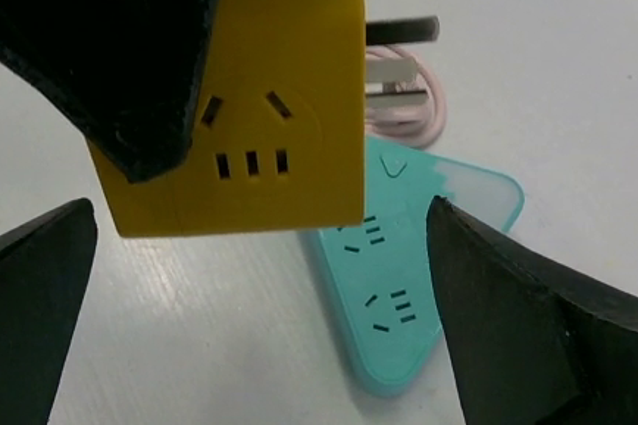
Determine how far the end effector tips are from the teal mountain-shaped power strip. In millimeters, please.
Answer: 162 mm
